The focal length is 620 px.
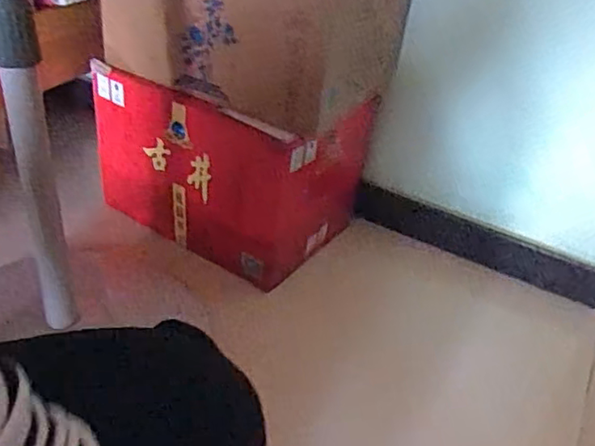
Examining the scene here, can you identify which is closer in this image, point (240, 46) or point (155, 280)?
point (240, 46)

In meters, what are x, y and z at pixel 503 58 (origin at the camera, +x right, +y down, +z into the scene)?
(0.362, -0.289, 1.097)

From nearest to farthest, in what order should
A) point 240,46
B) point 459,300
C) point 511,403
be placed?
1. point 240,46
2. point 511,403
3. point 459,300

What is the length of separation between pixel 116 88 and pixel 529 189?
0.74 m

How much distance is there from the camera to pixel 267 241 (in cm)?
106.6

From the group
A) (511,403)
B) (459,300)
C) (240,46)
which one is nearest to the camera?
(240,46)

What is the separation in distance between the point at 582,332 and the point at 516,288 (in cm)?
13.3

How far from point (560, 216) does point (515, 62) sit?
0.933 feet

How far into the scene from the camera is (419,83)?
44.51 inches

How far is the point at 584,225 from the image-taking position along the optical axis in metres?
1.09

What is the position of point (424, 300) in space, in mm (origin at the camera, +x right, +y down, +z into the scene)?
(223, 135, 1092)

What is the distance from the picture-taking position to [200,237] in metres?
1.07

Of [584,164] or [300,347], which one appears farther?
[584,164]

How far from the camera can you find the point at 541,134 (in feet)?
3.68

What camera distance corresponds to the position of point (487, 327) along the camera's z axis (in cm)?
106.3

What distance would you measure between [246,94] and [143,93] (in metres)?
0.20

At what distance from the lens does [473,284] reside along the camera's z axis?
113.0 centimetres

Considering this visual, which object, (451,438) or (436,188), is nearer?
(451,438)

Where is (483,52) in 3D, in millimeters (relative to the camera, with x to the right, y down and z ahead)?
(324, -299, 1090)

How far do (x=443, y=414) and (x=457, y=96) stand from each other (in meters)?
0.55

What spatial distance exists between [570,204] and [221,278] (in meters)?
0.63

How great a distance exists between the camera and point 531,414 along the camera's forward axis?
94.8cm

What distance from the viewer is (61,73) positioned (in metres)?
1.07
